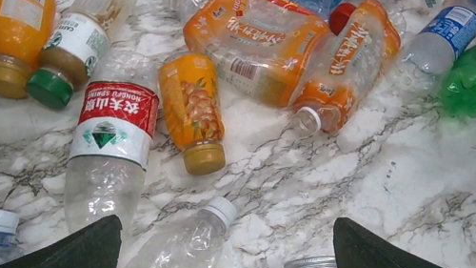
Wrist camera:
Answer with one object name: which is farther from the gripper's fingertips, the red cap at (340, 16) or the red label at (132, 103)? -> the red cap
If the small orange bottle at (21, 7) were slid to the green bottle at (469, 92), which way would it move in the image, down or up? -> down
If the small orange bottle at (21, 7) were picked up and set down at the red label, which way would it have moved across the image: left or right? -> right
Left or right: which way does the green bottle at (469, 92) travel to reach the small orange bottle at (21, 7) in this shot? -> left
